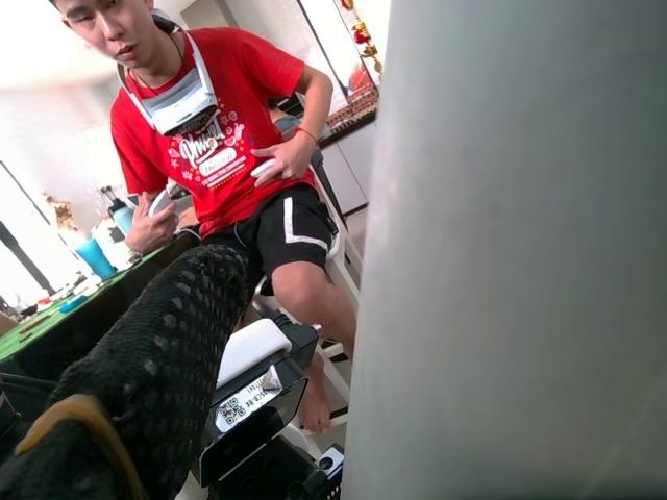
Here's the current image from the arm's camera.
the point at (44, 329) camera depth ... 97.4 cm
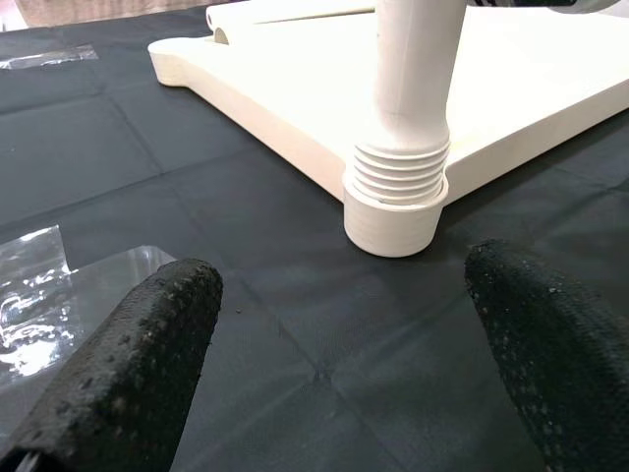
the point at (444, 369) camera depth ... 18.1 cm
